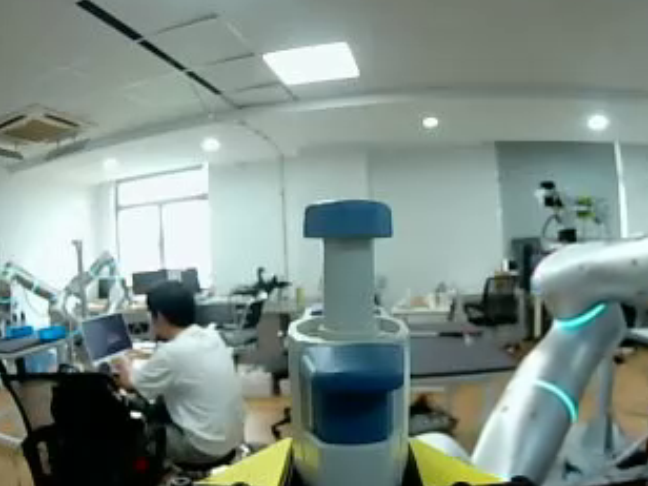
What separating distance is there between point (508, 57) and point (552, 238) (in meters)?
1.603

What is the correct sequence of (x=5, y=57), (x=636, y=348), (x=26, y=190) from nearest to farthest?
(x=5, y=57) → (x=636, y=348) → (x=26, y=190)

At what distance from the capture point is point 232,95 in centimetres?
362.7

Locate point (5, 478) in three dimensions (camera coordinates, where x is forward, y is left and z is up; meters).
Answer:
(1.963, 2.020, -1.402)

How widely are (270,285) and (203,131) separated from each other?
5.599 ft

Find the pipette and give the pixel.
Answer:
[346,447]

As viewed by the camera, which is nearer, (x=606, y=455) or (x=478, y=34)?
(x=606, y=455)

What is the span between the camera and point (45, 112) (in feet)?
10.601

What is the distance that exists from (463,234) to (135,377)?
422.0 cm

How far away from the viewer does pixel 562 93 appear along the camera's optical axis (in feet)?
11.160

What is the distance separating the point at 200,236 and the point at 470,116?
3.564 metres

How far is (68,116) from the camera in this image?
135.79 inches

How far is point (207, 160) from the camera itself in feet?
17.738

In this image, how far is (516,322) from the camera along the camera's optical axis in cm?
448.6

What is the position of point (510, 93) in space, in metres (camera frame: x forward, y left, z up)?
(3.490, -1.588, 1.322)

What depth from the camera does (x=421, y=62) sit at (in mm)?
3128

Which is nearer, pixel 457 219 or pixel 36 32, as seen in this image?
pixel 36 32

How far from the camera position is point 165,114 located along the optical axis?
3.932 meters
